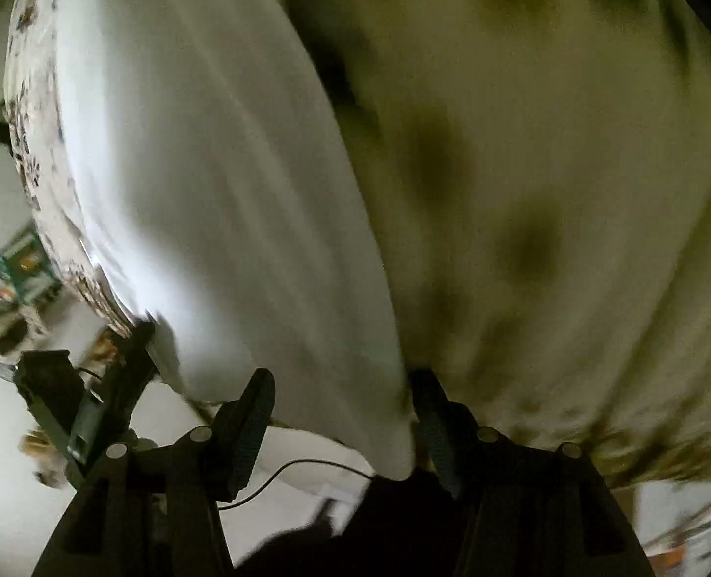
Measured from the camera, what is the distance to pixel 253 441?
8.3cm

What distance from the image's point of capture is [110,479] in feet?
0.150

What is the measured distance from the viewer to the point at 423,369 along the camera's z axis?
4.61 inches

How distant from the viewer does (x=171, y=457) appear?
61 mm

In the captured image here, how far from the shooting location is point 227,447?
0.227 feet

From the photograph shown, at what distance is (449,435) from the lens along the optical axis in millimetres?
77

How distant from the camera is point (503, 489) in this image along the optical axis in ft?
0.169

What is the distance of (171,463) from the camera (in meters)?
0.056
